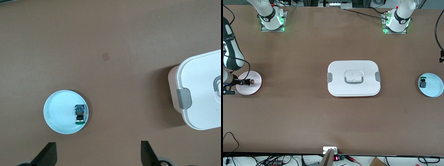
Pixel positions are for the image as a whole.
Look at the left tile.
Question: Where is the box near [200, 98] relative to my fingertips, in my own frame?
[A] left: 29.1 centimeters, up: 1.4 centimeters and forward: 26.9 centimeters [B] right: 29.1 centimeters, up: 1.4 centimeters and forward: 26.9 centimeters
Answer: [B] right: 29.1 centimeters, up: 1.4 centimeters and forward: 26.9 centimeters

